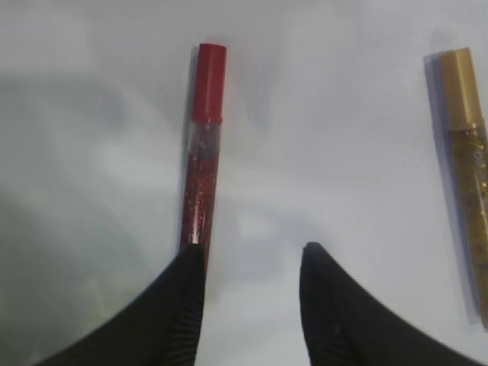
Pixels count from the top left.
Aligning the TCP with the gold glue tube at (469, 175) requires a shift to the right.
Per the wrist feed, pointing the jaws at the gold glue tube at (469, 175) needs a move up.
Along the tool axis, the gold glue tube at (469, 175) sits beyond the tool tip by five centimetres.
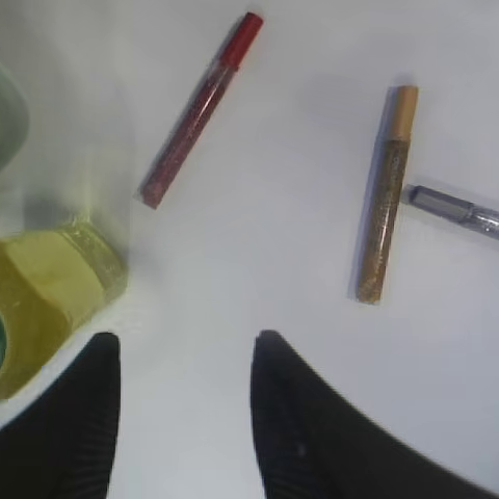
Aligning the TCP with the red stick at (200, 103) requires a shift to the right.
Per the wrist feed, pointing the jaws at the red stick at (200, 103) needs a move up.
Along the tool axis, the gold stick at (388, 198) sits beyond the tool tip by nineteen centimetres.
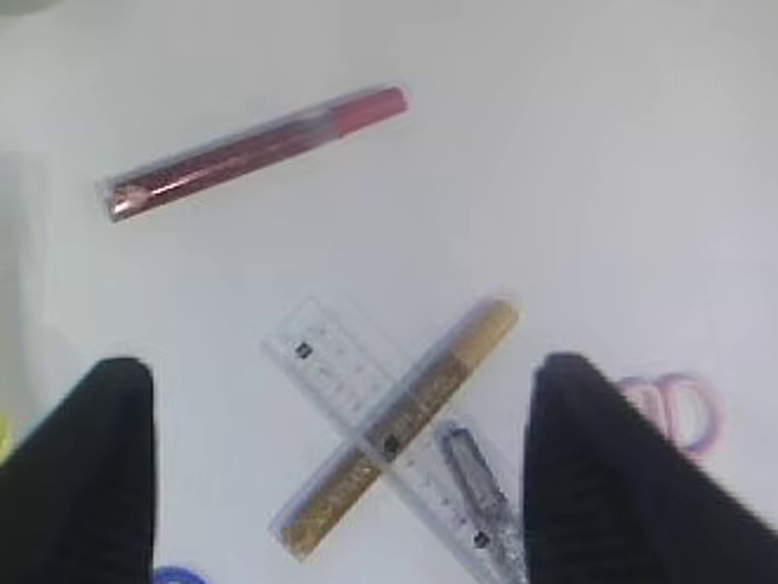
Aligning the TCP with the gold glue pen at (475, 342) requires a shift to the right.
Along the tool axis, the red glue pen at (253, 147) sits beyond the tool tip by thirty-three centimetres.
